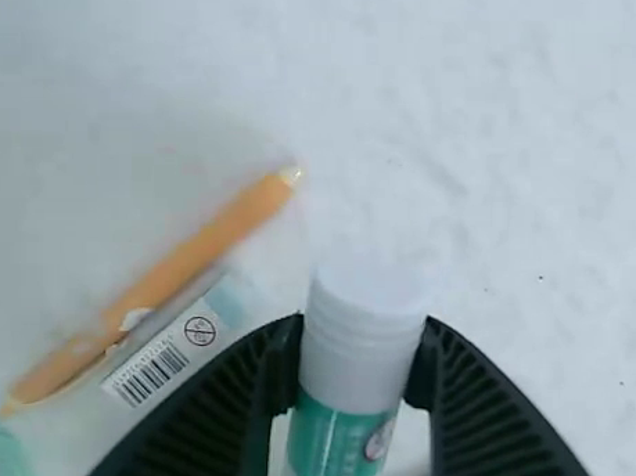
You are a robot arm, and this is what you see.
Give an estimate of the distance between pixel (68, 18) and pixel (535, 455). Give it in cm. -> The distance of pixel (68, 18) from pixel (535, 455) is about 17.6 centimeters.
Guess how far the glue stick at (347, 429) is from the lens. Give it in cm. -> The glue stick at (347, 429) appears at a camera distance of 12.4 centimeters.
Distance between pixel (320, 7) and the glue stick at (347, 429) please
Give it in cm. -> The 3D distance between pixel (320, 7) and the glue stick at (347, 429) comes to 11.7 centimeters.
